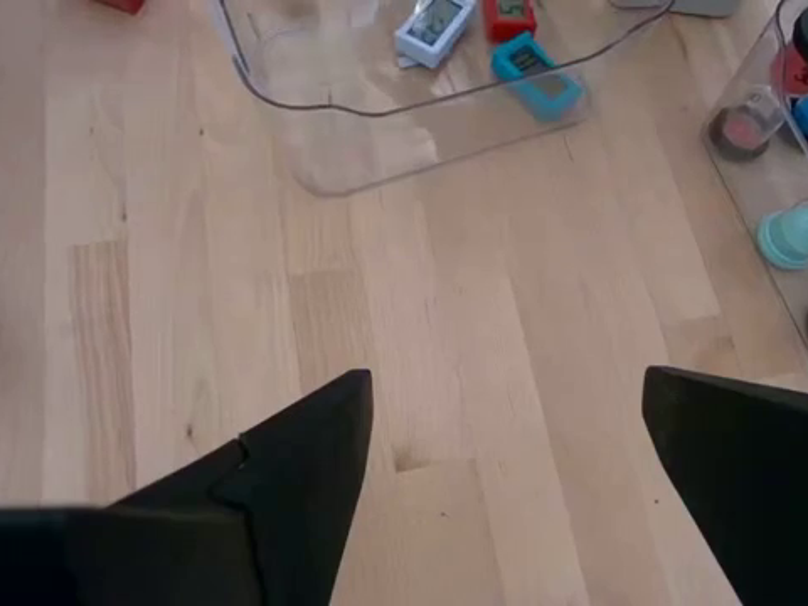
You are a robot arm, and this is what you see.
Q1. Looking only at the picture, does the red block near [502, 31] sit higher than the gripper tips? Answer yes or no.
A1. Yes

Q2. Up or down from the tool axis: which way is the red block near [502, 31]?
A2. Up

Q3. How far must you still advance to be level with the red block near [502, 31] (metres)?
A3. 0.361 metres

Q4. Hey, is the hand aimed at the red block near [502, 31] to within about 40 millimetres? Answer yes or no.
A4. No

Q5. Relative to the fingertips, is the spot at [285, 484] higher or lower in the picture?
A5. Lower

